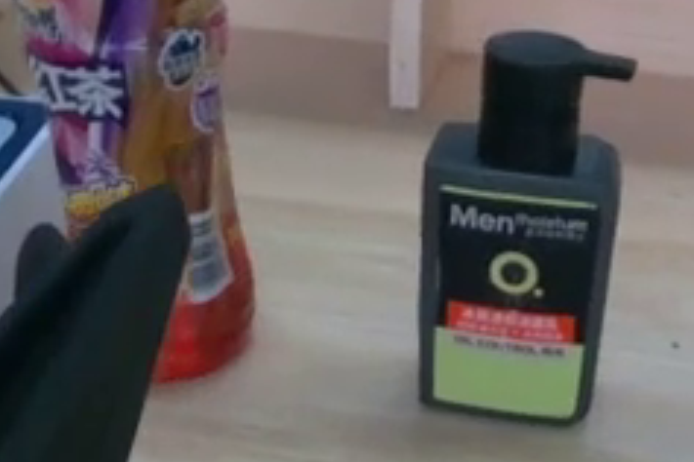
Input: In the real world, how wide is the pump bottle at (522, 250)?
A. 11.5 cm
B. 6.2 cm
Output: B.
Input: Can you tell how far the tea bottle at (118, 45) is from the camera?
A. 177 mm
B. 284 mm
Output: B.
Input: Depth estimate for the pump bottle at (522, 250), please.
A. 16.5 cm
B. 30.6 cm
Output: B.
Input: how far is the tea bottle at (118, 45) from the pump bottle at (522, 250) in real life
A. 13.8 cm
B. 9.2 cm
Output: A.
